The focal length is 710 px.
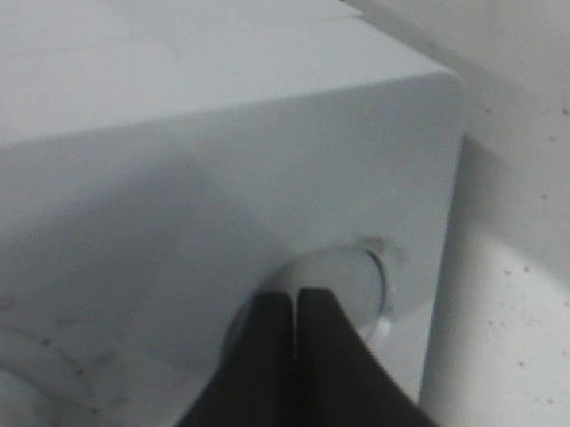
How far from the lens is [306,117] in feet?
0.336

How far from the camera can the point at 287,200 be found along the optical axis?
107 mm

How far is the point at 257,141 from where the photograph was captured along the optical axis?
0.100 m

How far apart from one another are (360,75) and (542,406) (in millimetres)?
75

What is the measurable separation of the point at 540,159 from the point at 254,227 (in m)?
0.052

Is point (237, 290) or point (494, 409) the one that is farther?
point (494, 409)

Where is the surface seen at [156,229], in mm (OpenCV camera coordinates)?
(-18, 2, 98)

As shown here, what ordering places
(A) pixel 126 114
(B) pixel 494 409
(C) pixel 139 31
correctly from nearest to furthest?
1. (A) pixel 126 114
2. (C) pixel 139 31
3. (B) pixel 494 409

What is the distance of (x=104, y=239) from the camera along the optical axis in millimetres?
94

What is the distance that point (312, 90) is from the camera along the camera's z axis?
10.3cm

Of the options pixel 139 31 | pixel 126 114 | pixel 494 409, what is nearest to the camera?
pixel 126 114

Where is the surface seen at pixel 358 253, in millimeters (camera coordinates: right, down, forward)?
(12, 7, 120)

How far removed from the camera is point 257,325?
0.104 metres

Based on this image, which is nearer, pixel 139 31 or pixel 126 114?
pixel 126 114

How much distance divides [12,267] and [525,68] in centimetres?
8.6

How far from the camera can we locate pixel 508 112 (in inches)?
4.93

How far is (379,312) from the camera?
0.130 m

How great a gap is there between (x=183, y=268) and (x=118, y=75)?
0.096 feet

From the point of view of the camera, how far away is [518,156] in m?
0.126

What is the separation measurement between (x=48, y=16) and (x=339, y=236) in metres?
0.061

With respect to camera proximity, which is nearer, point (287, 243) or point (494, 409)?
point (287, 243)

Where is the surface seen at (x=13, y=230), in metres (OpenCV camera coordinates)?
(-0.033, 0.002, 0.088)

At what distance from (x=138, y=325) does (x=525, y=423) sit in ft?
0.273
